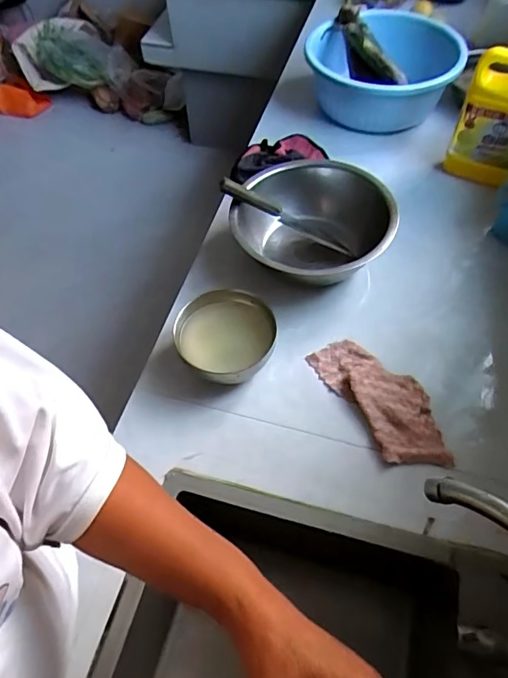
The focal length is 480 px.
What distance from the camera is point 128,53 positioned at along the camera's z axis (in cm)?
213.3

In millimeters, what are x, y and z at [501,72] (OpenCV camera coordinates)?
(397, -427, 770)

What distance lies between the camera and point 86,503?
34.3 cm

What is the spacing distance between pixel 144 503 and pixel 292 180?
2.148 feet

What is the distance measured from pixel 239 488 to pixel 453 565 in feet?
0.891

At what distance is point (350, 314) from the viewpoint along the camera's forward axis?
786mm

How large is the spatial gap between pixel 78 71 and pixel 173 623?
7.449ft

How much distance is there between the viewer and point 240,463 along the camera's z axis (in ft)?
2.159

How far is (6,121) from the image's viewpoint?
235.7cm

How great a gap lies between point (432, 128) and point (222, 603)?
3.366 feet

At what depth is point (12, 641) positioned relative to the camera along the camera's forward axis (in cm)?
36.6

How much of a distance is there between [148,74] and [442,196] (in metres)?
1.691

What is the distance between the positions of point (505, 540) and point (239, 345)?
43.4 centimetres

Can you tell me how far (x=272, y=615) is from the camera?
1.023 ft

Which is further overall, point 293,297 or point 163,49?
point 163,49

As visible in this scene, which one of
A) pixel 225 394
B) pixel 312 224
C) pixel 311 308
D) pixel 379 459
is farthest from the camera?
pixel 312 224

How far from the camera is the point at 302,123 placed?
1.034m

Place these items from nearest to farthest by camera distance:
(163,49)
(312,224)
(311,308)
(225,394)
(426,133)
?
1. (225,394)
2. (311,308)
3. (312,224)
4. (426,133)
5. (163,49)

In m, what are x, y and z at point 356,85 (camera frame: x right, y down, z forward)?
(0.191, -0.471, 0.892)

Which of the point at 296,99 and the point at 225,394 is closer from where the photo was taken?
the point at 225,394

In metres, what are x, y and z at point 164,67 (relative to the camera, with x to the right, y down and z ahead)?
(-0.366, -1.113, 1.970)

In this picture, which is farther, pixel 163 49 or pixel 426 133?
pixel 163 49

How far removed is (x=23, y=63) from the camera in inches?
84.41
